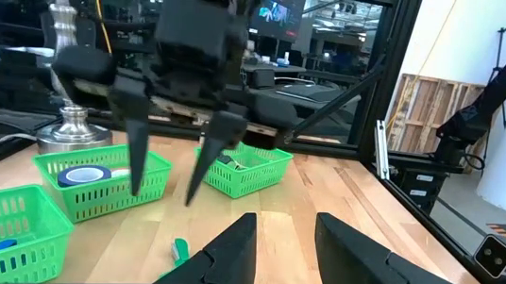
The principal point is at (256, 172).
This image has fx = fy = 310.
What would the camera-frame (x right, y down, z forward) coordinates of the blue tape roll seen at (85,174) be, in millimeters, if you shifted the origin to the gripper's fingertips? (-241, -17, 299)
